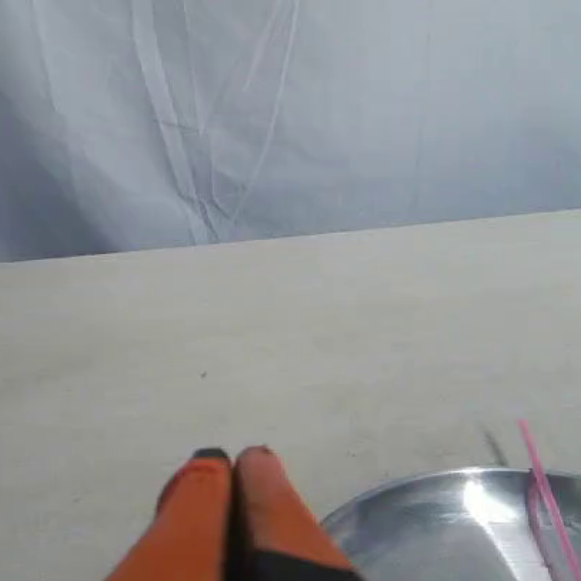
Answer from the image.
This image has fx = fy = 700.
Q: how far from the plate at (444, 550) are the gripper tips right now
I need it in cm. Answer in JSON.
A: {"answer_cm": 26.1}
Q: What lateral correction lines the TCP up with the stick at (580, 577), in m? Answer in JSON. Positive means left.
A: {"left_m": -0.160}
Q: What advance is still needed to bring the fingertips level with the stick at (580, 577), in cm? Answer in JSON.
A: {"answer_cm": 16.3}
